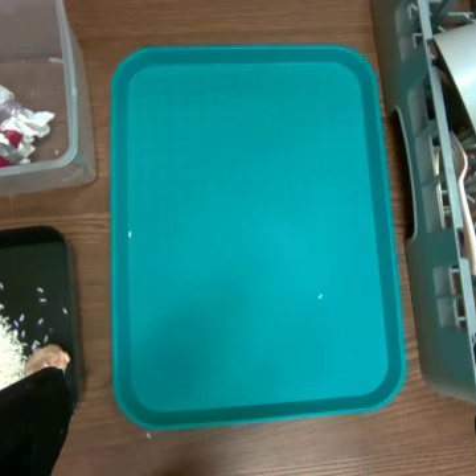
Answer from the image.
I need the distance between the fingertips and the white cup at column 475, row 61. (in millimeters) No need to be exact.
around 396mm
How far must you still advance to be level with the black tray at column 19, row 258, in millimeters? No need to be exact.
around 321mm
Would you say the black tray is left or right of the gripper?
left
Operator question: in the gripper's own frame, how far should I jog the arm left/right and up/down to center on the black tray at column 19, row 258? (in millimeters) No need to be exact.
left 268mm / down 143mm
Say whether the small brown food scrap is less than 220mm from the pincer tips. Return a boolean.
false
